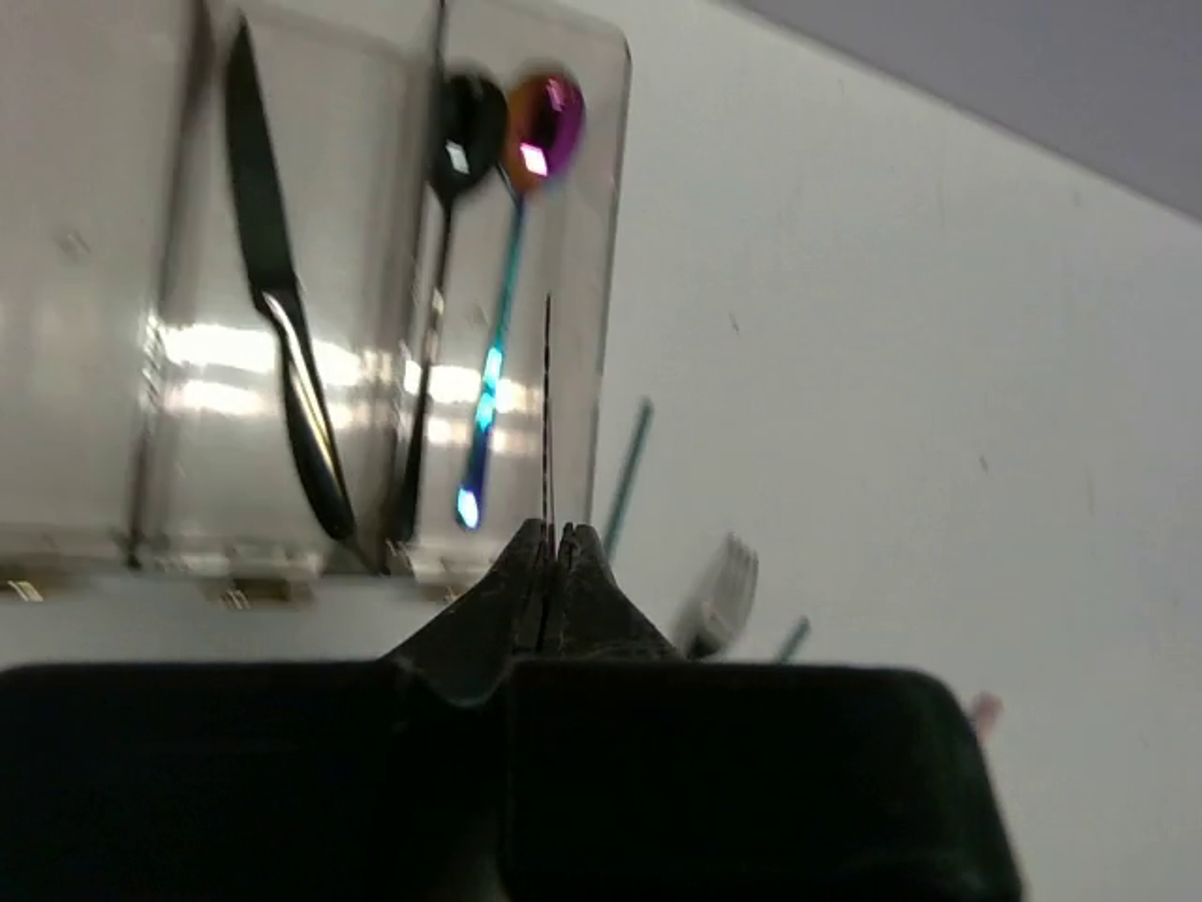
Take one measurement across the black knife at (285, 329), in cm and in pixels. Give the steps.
Real size ≈ 19.6 cm
Opposite edges: (228, 61), (331, 539)
Size in the image = √((331 - 228)² + (539 - 61)²) = 489 px
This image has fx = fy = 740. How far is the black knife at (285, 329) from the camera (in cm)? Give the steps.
Distance = focal length · real size / size in the image = 740 · 19.6 / 489 = 29.7 cm
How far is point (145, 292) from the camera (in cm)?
28.5
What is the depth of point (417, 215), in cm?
32.4
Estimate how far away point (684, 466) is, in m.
0.383
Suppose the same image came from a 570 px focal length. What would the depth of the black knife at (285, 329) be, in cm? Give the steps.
Distance = focal length · real size / size in the image = 570 · 19.6 / 489 = 22.8 cm
